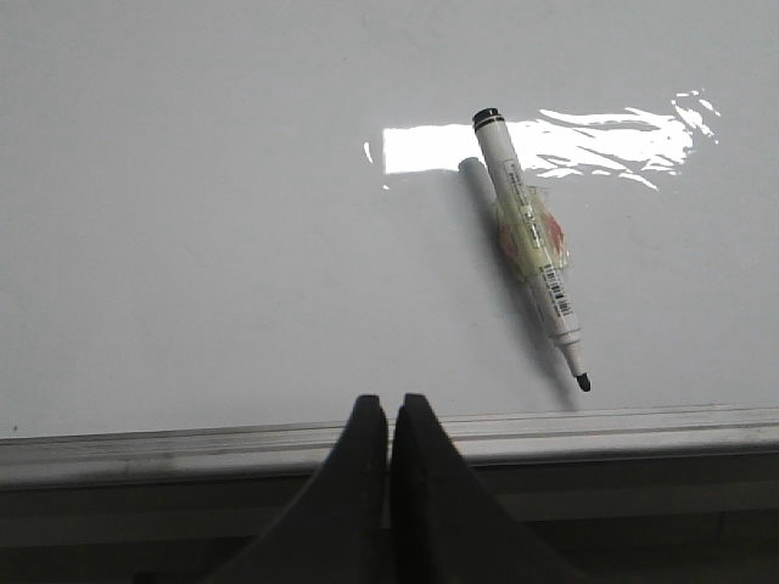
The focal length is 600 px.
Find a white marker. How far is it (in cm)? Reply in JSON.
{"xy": [542, 276], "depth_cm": 27.4}
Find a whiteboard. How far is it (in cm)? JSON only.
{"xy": [247, 237], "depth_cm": 29.5}
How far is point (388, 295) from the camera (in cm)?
29.0
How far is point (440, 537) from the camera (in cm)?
7.0
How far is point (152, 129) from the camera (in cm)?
31.0
